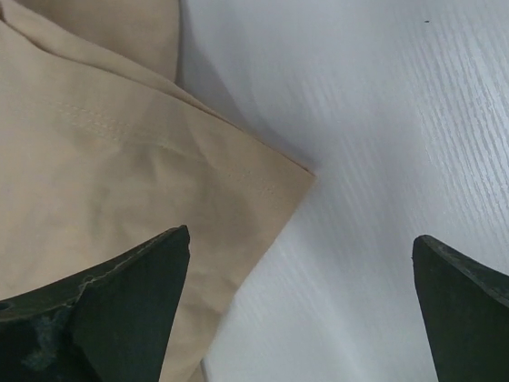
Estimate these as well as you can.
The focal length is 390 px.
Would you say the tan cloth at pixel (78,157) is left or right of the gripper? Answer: The answer is left.
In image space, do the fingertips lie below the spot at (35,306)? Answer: No.
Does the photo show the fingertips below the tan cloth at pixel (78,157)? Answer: Yes.
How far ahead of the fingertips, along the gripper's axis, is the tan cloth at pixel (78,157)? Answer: 0.074 m ahead.
